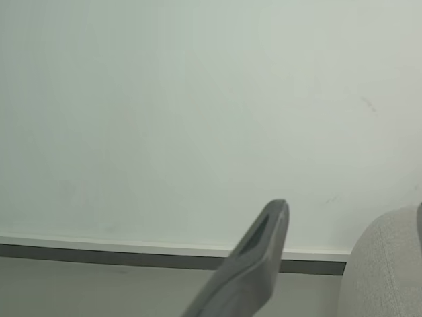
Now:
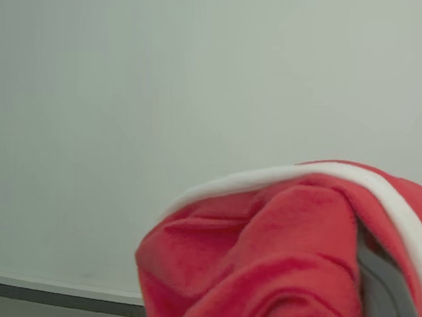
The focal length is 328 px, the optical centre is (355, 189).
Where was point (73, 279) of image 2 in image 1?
[97, 234]
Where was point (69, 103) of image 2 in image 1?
[69, 44]
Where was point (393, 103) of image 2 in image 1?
[417, 20]
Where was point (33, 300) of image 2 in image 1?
[58, 259]
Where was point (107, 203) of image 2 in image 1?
[123, 151]
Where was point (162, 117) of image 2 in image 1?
[171, 51]
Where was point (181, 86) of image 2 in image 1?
[189, 14]
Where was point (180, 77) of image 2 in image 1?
[186, 4]
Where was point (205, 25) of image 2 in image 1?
out of view
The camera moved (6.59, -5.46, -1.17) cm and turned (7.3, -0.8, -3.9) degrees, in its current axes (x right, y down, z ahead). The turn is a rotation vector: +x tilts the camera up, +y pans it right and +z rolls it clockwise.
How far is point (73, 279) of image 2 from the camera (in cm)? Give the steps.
Match in image 1: (97, 234)
Lens distortion: too large to triangulate
Depth ≈ 73.6 cm
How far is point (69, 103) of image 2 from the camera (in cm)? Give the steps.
Match in image 1: (69, 44)
Lens distortion: too large to triangulate
Depth ≈ 61.6 cm
